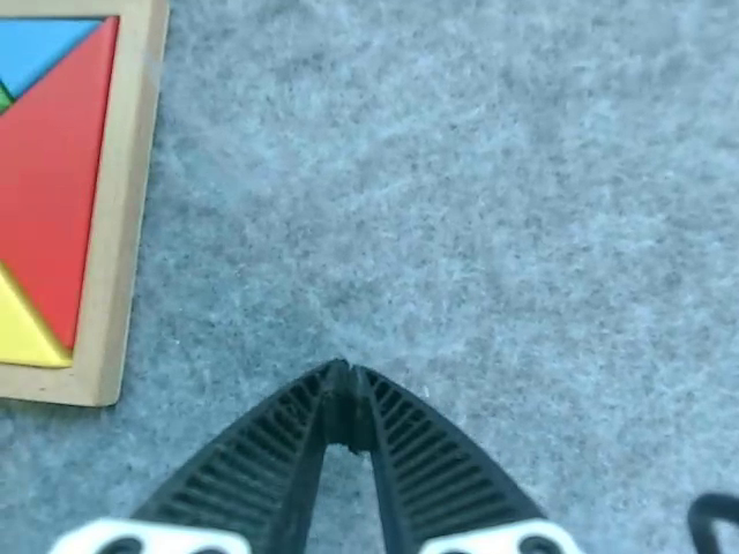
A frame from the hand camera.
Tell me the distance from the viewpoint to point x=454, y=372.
13.5 cm
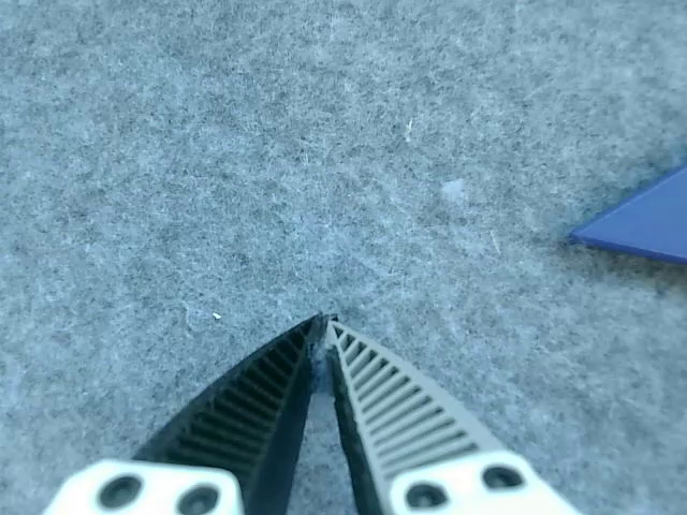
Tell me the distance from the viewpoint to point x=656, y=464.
12.2 cm
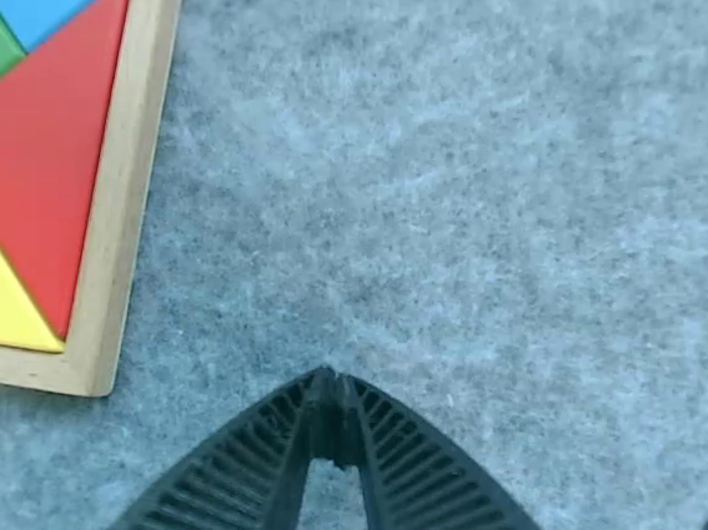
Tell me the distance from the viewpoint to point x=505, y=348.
13.3 cm
